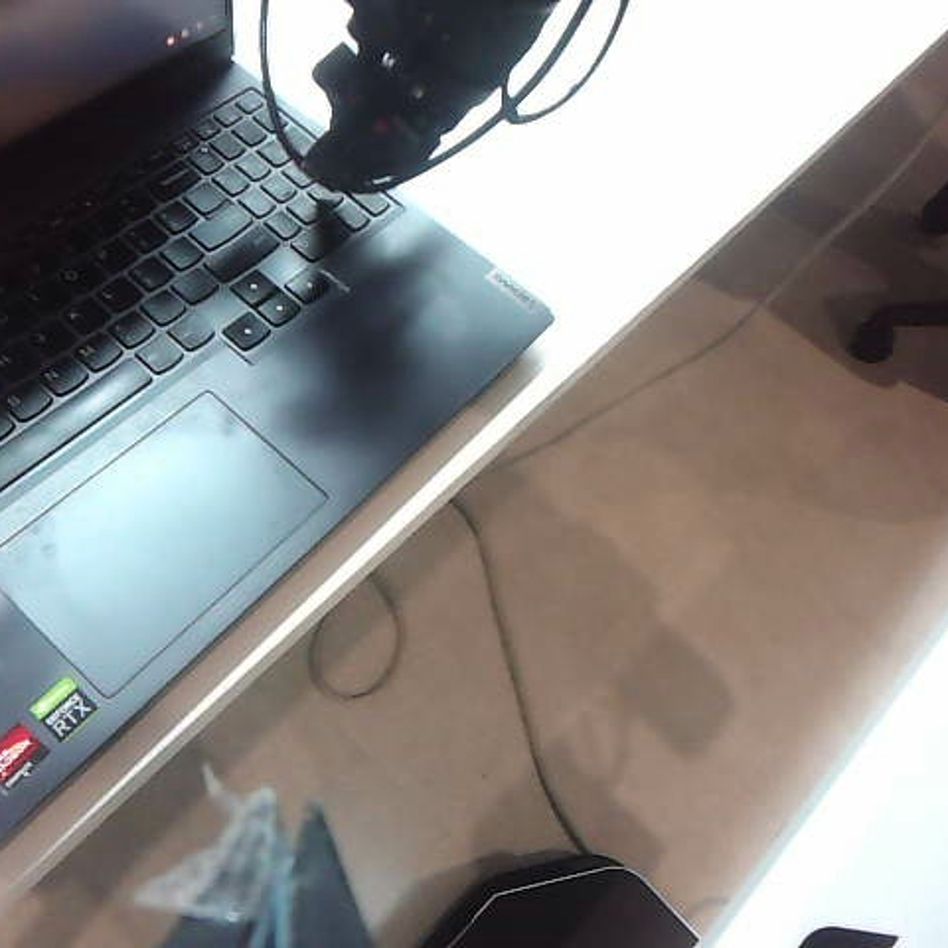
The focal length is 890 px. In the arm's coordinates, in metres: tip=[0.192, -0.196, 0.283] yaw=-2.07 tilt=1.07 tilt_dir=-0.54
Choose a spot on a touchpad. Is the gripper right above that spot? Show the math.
Touchpad: at (149, 534)
Spot straight below the gripper: below the image
Offset right in the image ~ -0.062 m
Offset up in the image ~ 0.155 m
Image right, in the arm's axes = (cos(yaw), sin(yaw)) = (cos(-2.07), sin(-2.07)) = (-0.479, -0.878)
Image up, in the arm's axes = (-sin(yaw), cos(yaw)) = (0.878, -0.479)
Move = offset right * image right + offset up * image up = -0.062 * (-0.479, -0.878) + 0.155 * (0.878, -0.479) = (0.166, -0.020) m
New position = tip + move = (0.192, -0.196) + (0.166, -0.020) = (0.358, -0.216) m
Distance to move = sqrt(0.166**2 + (-0.020)**2) = 0.167 m
Lined up (within 0.02 m)? 0.167 >= 0.02, so no
